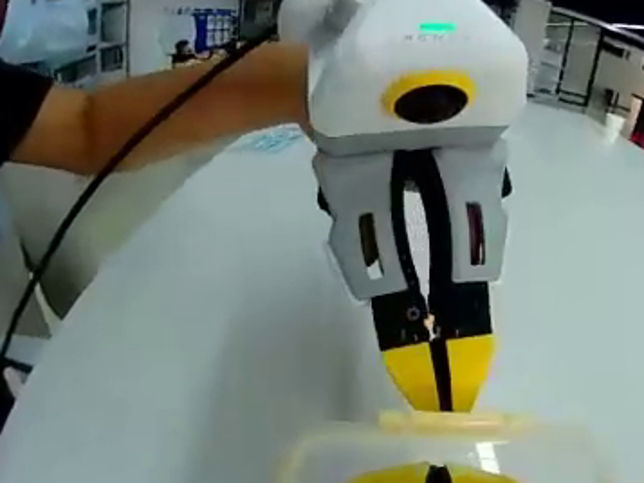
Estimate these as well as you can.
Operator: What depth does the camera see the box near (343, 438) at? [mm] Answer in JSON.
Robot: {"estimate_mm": 211}
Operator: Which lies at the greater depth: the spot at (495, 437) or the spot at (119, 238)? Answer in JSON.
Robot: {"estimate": "spot at (119, 238)"}
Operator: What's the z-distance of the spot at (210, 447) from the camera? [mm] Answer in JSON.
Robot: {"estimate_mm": 211}
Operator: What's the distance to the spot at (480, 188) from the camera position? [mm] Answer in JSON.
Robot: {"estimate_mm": 149}
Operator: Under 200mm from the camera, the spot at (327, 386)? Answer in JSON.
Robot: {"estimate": false}
